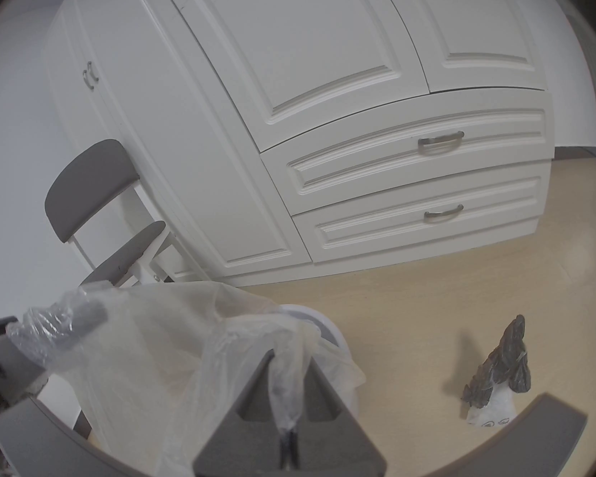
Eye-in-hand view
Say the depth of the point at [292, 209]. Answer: Around 19.7 inches
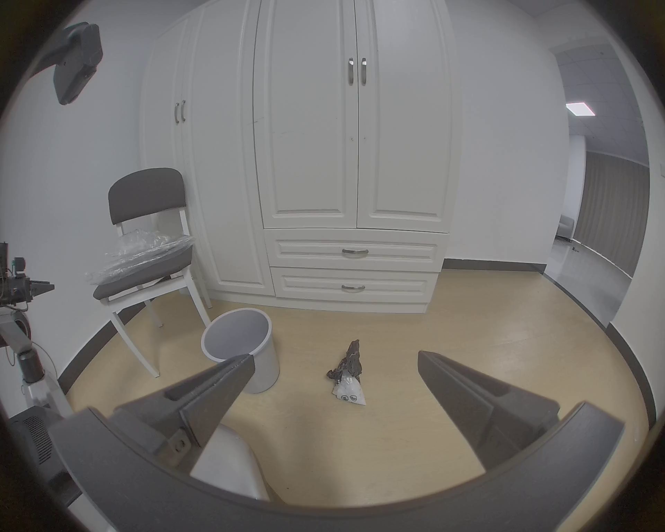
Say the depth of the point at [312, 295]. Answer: Around 35.1 inches
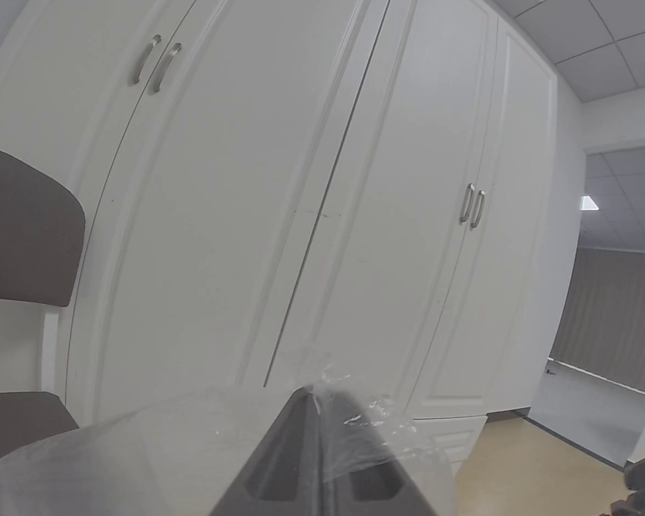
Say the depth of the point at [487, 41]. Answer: Around 26.7 inches
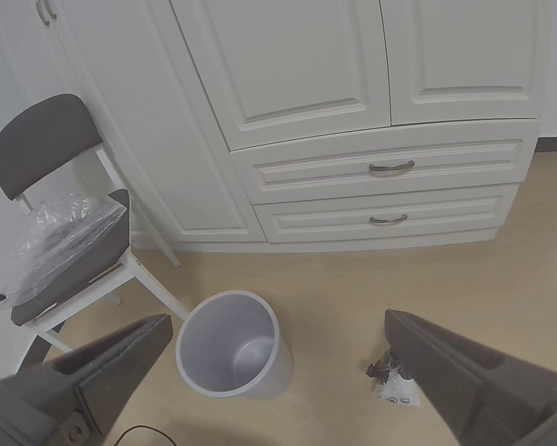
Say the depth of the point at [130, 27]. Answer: Around 14.6 inches
